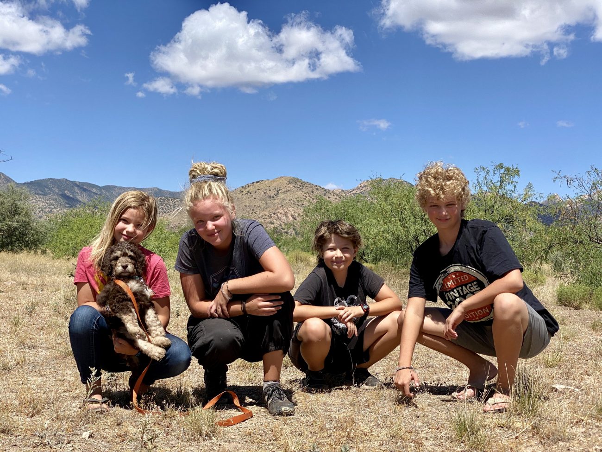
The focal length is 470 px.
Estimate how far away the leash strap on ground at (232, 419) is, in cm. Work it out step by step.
Edges: (215, 396), (238, 423)
True span ≈ 24.0 cm
Span in pixels = √((238 − 215)² + (423 − 396)²) = 35 px
Depth = focal length × true span / span in pixels = 470 × 24.0 / 35 = 322.3 cm
